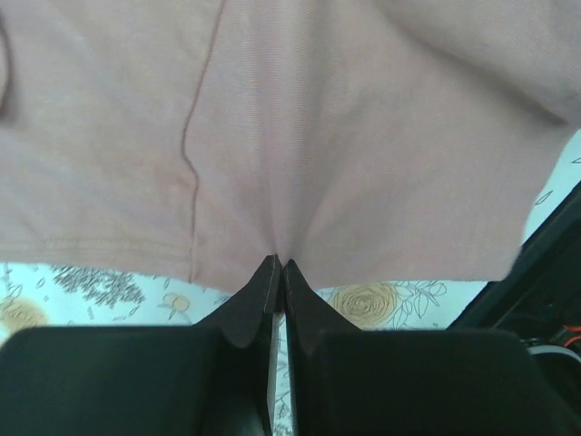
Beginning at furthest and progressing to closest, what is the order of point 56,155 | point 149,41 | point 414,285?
point 414,285
point 56,155
point 149,41

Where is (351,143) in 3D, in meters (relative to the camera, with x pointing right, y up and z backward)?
(0.030, 0.034, -0.158)

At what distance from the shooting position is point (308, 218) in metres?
0.169

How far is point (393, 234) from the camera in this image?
0.585 ft

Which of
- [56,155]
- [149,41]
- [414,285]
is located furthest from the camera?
[414,285]

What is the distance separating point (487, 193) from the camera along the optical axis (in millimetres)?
167

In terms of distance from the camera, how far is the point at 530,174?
0.163m

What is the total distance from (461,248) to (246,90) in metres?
0.130

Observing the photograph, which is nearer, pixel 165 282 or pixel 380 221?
pixel 380 221

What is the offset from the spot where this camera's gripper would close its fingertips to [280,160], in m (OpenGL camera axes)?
(0.000, 0.044, -0.006)

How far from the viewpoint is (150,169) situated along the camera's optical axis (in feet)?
0.549

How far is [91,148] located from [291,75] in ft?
0.321

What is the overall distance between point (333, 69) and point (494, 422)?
137 mm

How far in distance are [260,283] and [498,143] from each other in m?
0.126

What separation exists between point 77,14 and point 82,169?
0.215ft

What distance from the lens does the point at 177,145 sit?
162mm

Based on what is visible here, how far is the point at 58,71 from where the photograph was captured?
0.483 ft

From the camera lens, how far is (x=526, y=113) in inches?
5.90

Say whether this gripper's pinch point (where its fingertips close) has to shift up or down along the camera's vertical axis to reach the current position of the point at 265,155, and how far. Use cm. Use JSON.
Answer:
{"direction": "up", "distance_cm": 4.7}

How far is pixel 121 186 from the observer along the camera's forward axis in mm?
170

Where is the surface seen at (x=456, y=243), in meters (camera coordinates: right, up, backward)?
(0.087, -0.011, -0.179)

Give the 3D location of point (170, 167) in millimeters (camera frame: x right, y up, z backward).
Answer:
(-53, 25, -168)

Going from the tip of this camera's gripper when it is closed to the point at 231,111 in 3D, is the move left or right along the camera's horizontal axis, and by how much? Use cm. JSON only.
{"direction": "left", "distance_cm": 2.1}

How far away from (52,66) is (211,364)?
0.164 m

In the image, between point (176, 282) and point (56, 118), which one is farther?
point (176, 282)

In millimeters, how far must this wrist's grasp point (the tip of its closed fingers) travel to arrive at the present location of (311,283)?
45

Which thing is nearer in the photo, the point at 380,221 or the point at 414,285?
the point at 380,221
